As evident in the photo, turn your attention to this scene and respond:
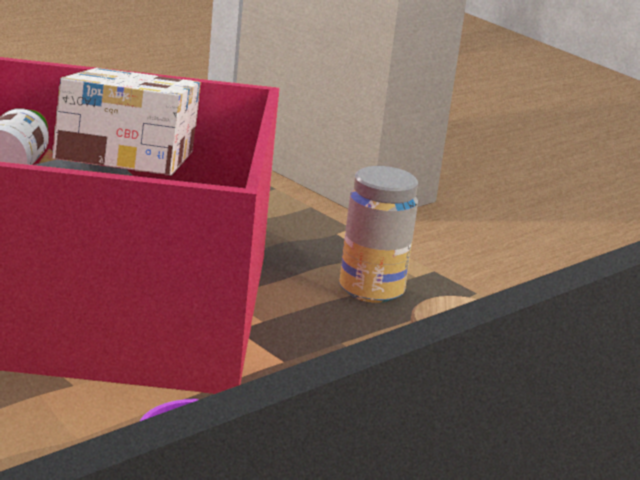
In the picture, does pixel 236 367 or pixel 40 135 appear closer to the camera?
pixel 236 367

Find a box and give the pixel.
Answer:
(126, 120)

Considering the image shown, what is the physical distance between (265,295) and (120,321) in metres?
0.213

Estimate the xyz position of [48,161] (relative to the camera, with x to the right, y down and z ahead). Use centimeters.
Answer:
(-22.7, -6.6, 107.7)

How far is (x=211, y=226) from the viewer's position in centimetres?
94.0

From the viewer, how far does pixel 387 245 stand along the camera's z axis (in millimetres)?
1141

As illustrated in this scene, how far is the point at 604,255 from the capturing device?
733 mm

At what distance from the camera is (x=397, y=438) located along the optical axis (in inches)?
24.57

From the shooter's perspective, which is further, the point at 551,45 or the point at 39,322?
the point at 551,45

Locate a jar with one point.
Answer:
(379,234)

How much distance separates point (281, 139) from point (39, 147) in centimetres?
214.0

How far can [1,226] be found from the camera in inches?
37.24

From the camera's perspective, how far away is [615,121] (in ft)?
12.935

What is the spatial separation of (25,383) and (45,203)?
14.6 centimetres

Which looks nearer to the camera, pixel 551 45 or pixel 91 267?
pixel 91 267

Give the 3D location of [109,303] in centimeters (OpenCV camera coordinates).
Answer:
(-15.9, 4.8, 96.9)

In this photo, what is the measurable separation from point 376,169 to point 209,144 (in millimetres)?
156

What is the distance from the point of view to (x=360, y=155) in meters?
3.004

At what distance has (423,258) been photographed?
286.5 cm
